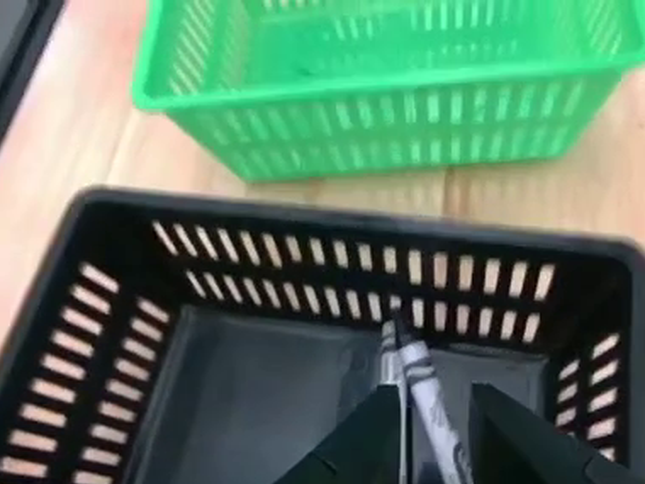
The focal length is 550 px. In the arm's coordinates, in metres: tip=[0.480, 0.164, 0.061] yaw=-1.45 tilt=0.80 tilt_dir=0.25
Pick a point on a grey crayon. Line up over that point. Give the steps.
Grey crayon: pixel (440, 437)
Where the gripper would land: (449, 446)
Offset right in the picture ≈ -0.002 m
Offset up in the picture ≈ 0.002 m
Picture right, in the arm's axes = (cos(yaw), sin(yaw)) = (cos(-1.45), sin(-1.45)) = (0.121, -0.993)
Picture up, in the arm's axes = (-sin(yaw), cos(yaw)) = (0.993, 0.121)
Move = offset right × picture right + offset up × picture up = -0.002 × (0.121, -0.993) + 0.002 × (0.993, 0.121) = (0.002, 0.002) m
Target = tip + move = (0.480, 0.164) + (0.002, 0.002) = (0.482, 0.166) m
Distance to move = √(0.002² + 0.002²) = 0.003 m
Lined up before the move (within 0.02 m)? 0.003 < 0.02, so yes
